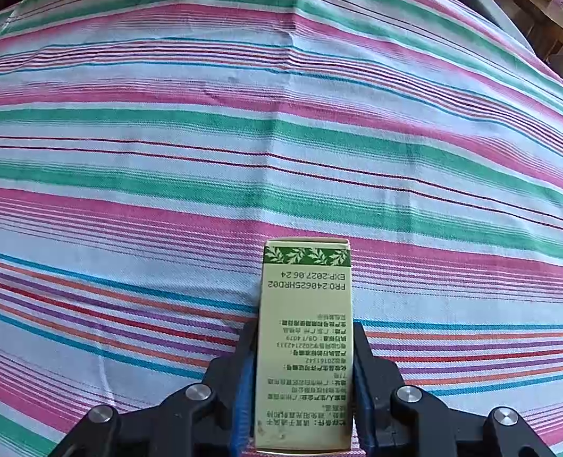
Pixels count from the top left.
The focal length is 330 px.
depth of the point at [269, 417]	89 millimetres
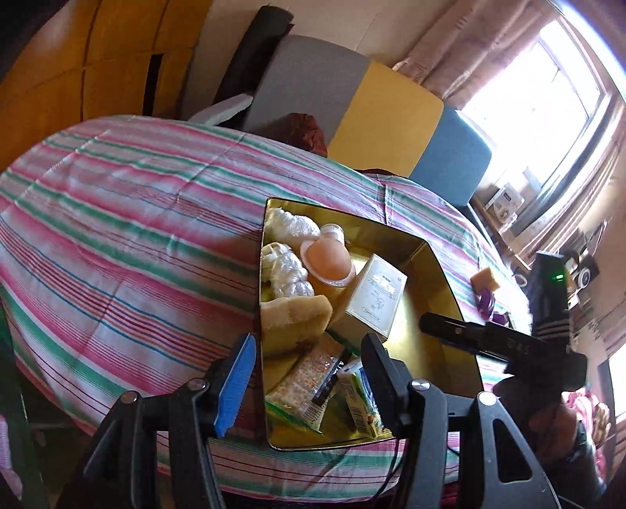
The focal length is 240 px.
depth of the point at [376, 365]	94 millimetres
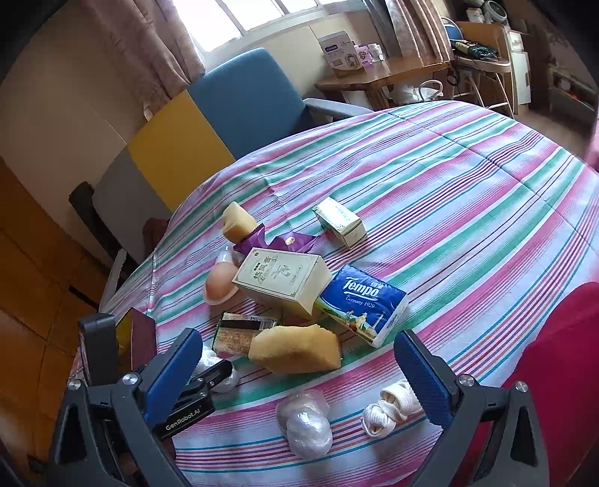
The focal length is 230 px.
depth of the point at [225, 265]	312 millimetres
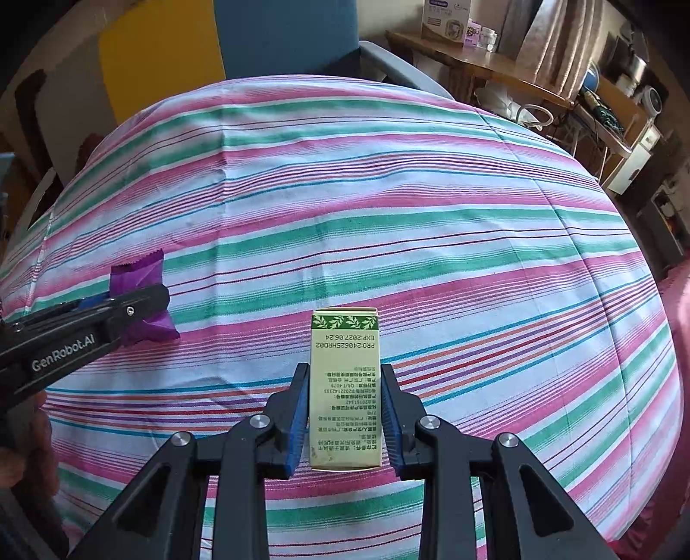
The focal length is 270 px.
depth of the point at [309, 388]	102 millimetres
